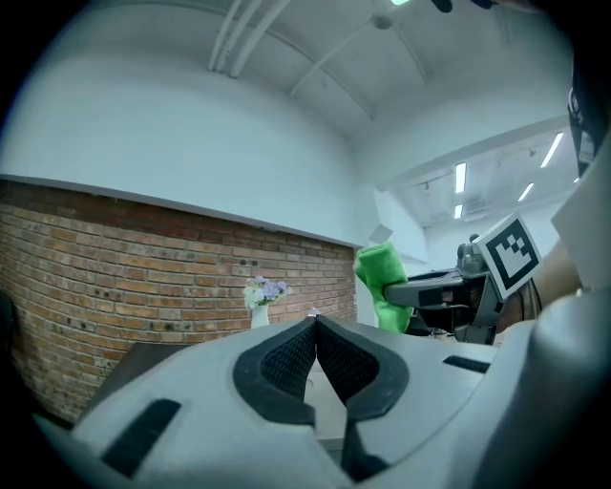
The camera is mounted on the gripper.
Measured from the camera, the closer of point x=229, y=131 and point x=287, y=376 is point x=287, y=376.
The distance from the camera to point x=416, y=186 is 265.7 cm.
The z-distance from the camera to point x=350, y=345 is 6.9 cm.
